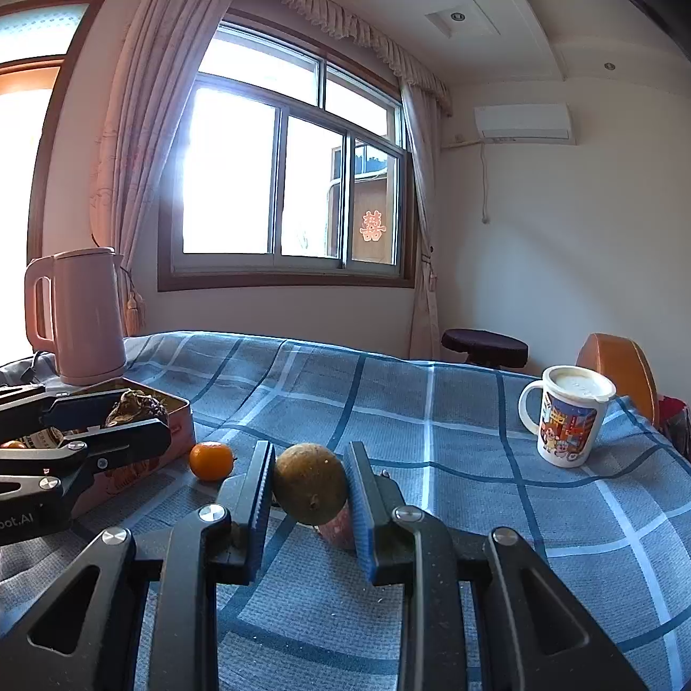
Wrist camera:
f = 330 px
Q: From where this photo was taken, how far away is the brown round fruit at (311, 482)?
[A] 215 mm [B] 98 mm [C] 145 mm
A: B
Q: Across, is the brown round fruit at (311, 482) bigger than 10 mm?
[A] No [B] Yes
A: B
